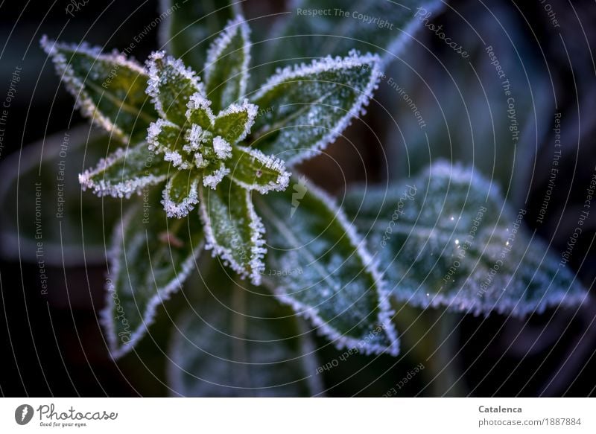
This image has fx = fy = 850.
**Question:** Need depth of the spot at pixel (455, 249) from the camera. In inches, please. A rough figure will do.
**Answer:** 6 in

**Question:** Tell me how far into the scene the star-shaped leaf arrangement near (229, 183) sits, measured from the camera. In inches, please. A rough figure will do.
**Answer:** 6 in

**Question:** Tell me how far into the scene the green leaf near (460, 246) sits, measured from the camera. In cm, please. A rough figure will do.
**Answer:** 16 cm

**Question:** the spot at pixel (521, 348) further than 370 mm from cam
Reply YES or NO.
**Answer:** NO

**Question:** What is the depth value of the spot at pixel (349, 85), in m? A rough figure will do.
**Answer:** 0.14 m

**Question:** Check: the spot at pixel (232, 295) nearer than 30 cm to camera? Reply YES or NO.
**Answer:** YES

